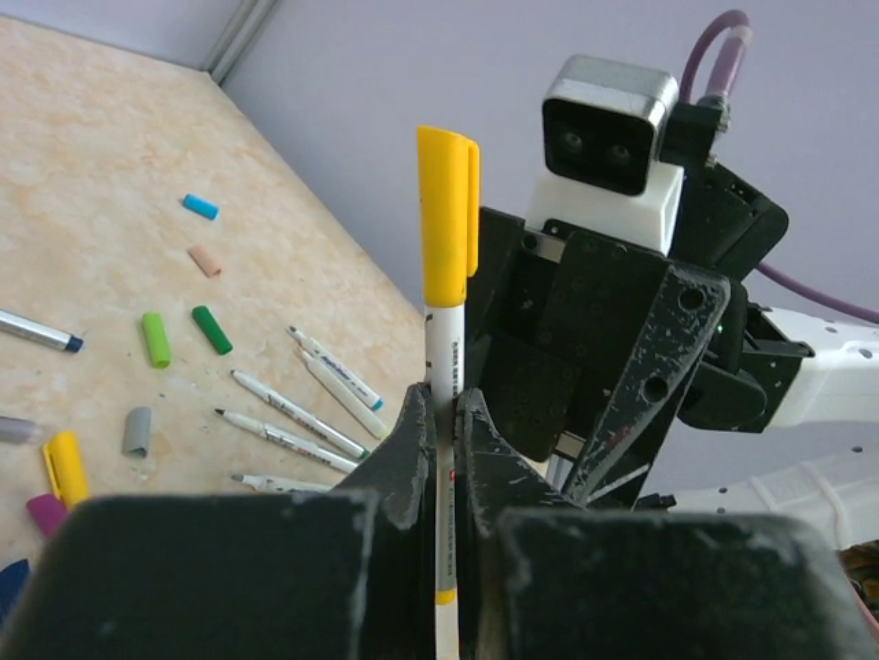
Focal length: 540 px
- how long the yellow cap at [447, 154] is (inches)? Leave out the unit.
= 1.6
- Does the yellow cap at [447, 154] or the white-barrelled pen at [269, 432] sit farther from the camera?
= white-barrelled pen
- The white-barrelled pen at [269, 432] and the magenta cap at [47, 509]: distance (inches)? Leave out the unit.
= 5.9
